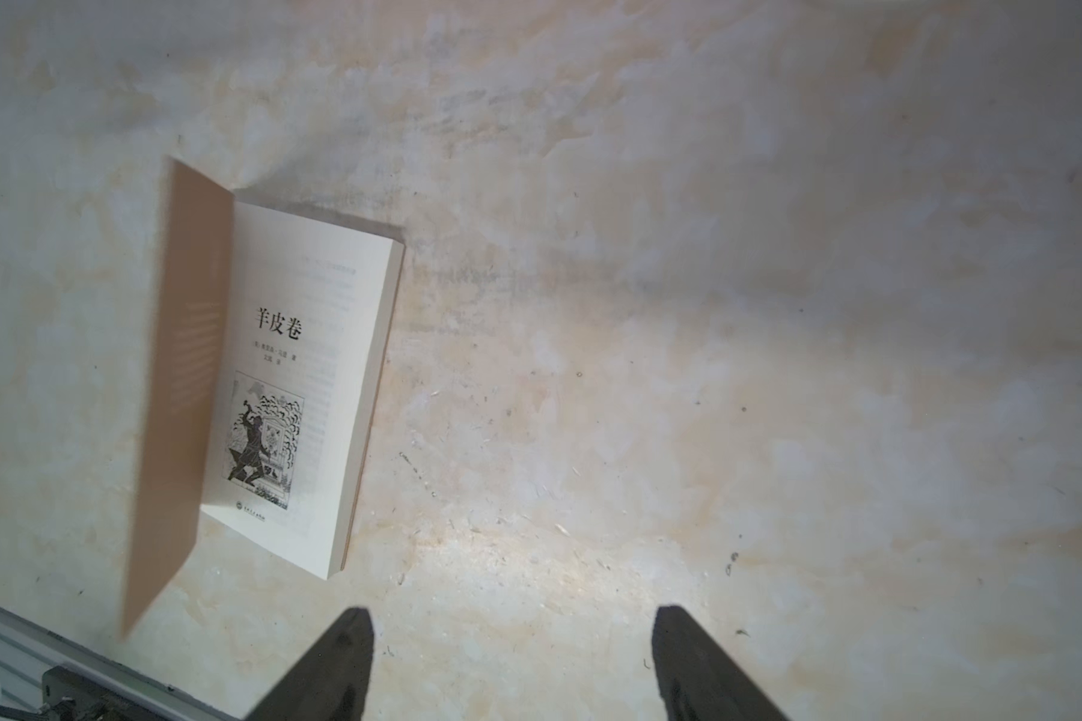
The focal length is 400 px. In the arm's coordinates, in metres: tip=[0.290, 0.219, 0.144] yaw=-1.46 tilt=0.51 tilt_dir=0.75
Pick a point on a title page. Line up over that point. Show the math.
Title page: at (291, 386)
Spot straight below the gripper: (601, 463)
Offset right in the picture ≈ -0.207 m
Offset up in the picture ≈ 0.034 m
Picture right, in the arm's axes = (cos(yaw), sin(yaw)) = (cos(-1.46), sin(-1.46)) = (0.111, -0.994)
Picture up, in the arm's axes = (-sin(yaw), cos(yaw)) = (0.994, 0.111)
Move = offset right · picture right + offset up · picture up = -0.207 · (0.111, -0.994) + 0.034 · (0.994, 0.111) = (0.011, 0.210) m
Goal = tip + move = (0.290, 0.219) + (0.011, 0.210) = (0.301, 0.429) m
Distance to move = √(0.011² + 0.210²) = 0.210 m
Lined up already (within 0.02 m)? 0.210 ≥ 0.02, so no
